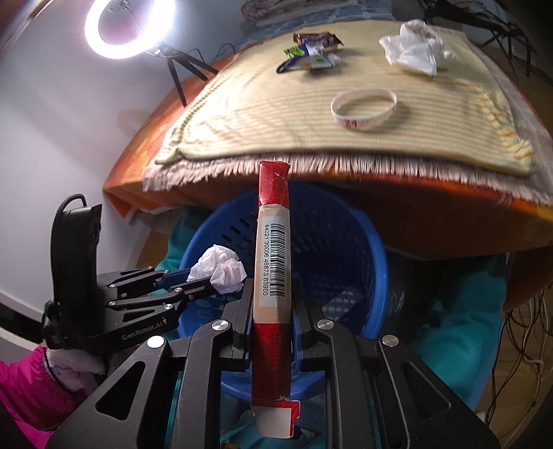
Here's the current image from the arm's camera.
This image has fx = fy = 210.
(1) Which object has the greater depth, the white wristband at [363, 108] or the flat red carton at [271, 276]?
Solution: the white wristband
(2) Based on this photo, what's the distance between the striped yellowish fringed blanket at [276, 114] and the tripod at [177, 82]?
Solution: 40 centimetres
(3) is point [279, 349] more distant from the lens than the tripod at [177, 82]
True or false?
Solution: false
